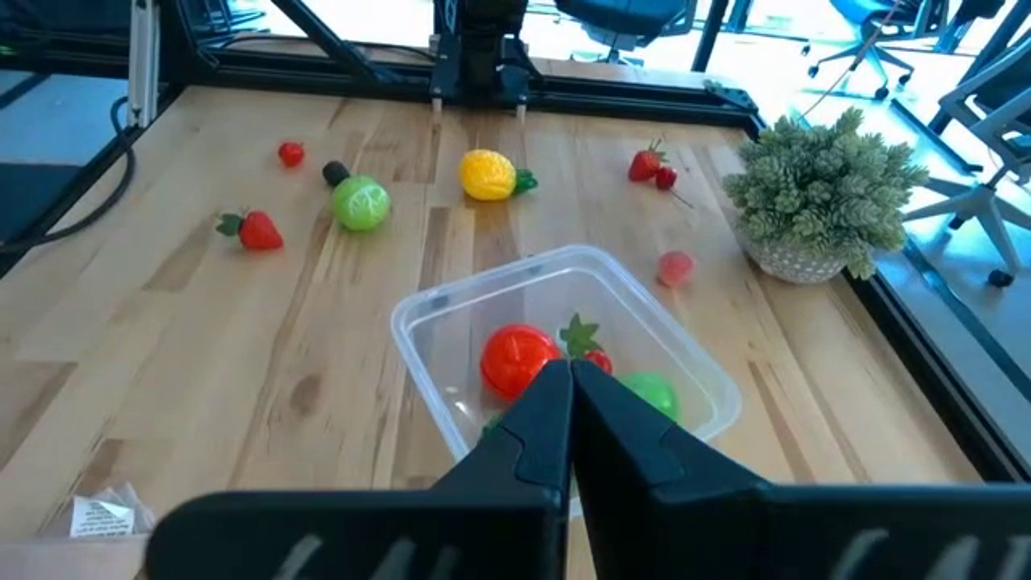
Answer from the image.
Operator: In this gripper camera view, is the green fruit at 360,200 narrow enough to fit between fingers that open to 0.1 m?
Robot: yes
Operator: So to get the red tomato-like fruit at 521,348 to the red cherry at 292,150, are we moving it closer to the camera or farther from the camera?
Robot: farther
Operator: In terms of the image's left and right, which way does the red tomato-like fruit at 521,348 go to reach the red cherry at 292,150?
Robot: left
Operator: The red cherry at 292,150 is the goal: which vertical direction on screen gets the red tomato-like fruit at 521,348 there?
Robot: up
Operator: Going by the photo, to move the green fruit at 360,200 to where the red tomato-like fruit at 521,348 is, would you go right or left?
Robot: right
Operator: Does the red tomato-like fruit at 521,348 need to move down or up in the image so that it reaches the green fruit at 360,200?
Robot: up
